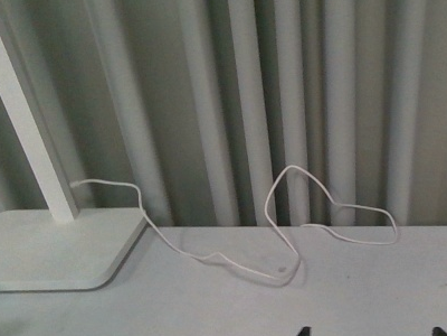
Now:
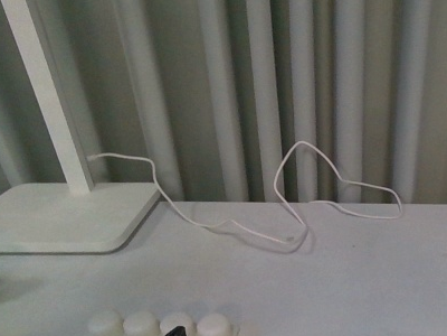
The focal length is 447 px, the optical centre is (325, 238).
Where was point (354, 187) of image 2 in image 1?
[348, 209]
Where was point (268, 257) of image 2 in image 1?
[260, 291]
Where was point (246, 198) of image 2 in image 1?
[237, 221]
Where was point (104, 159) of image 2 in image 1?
[88, 185]
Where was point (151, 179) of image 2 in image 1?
[137, 205]
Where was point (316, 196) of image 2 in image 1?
[309, 218]
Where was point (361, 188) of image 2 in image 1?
[355, 210]
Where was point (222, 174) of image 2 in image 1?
[211, 196]
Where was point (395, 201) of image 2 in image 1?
[389, 223]
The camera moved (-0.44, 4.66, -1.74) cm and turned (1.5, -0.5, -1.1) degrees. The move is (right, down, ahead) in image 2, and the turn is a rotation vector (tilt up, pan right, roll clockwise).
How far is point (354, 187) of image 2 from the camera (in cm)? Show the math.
Same point in image 1: (348, 209)
Lens distortion: small
With the camera's turn undone = (348, 209) rotated by (-1.5, 0.5, 1.1) degrees = (352, 221)
Parallax in y = 221 - 187 = 34 px
Pixels from centre = 221 - 238 = -17 px
Depth = (focal length * move down - pixels from centre * move ahead) / parallax = (447 * 4.66 - (-17) * (-1.74)) / 34 = (2083.02 - 29.58) / 34 = 2053.44 / 34 = 60.4 cm
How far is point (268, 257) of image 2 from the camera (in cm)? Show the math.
Same point in image 1: (260, 291)
Lens distortion: small
With the camera's turn undone = (260, 291) rotated by (-1.5, 0.5, 1.1) degrees = (263, 302)
Parallax in y = 302 - 257 = 45 px
Pixels from centre = 302 - 238 = 64 px
Depth = (focal length * move down - pixels from centre * move ahead) / parallax = (447 * 4.66 - 64 * (-1.74)) / 45 = (2083.02 - (-111.36)) / 45 = 2194.38 / 45 = 48.8 cm
